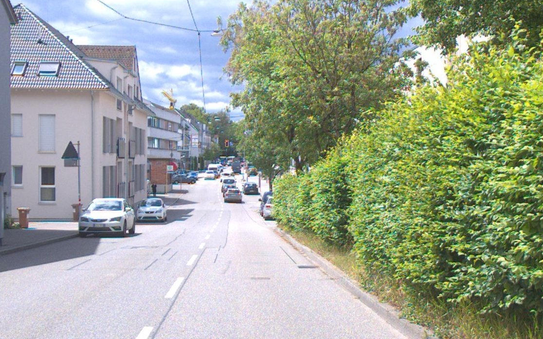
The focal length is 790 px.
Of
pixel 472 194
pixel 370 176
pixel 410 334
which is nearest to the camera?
pixel 472 194

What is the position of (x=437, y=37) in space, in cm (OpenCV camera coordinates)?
(286, -216, 1367)

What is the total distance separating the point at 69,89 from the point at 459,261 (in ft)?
133

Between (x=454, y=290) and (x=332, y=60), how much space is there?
1634cm

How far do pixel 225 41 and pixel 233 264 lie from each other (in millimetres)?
16597

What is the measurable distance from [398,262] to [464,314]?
2204mm

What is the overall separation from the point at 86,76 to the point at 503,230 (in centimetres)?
4303

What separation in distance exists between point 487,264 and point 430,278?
4.93 ft

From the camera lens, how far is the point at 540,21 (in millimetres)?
12067

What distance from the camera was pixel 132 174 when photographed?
6207 centimetres

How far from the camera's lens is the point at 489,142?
6753 millimetres

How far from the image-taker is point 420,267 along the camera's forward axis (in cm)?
863

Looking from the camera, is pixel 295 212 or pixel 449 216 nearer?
pixel 449 216

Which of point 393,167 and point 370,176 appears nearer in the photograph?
point 393,167

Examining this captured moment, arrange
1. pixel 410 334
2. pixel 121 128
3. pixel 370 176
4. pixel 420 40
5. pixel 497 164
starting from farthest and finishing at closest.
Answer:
pixel 121 128 → pixel 420 40 → pixel 370 176 → pixel 410 334 → pixel 497 164

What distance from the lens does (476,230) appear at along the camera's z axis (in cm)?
681

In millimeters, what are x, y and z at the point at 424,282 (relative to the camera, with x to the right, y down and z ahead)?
(1714, 1202, 8813)

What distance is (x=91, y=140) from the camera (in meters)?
46.8

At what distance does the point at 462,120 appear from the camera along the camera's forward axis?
747 centimetres

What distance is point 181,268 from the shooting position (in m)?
17.2

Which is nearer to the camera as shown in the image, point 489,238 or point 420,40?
point 489,238

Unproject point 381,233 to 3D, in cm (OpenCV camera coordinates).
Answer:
(156, 87, 1118)

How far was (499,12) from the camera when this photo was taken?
1041 cm
